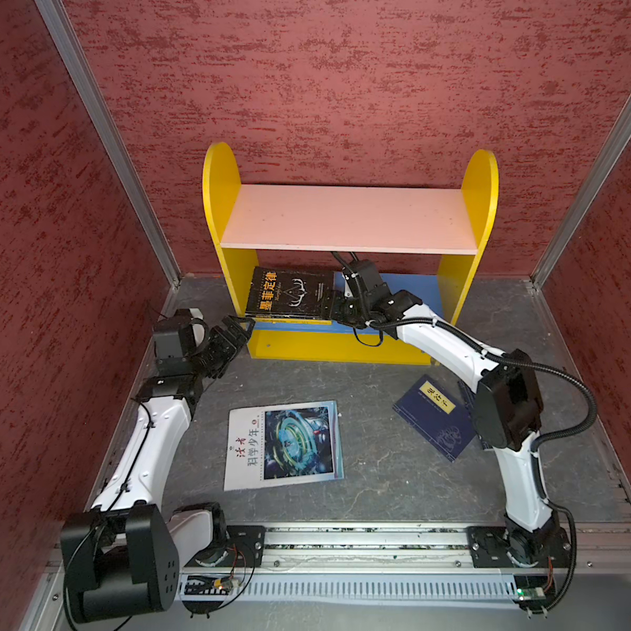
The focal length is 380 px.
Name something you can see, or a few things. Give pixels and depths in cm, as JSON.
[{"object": "navy book with dragon", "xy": [450, 439], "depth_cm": 89.9}]
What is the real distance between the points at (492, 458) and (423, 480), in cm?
17.5
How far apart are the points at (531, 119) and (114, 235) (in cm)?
105.1
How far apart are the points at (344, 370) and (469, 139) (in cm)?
66.3
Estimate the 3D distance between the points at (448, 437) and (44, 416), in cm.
84.0
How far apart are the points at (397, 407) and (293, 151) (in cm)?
68.8
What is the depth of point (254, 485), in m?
0.825
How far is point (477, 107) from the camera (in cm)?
87.1
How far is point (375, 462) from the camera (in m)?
0.866
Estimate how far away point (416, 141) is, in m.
0.929
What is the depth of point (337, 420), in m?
0.925
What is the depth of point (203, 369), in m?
0.689
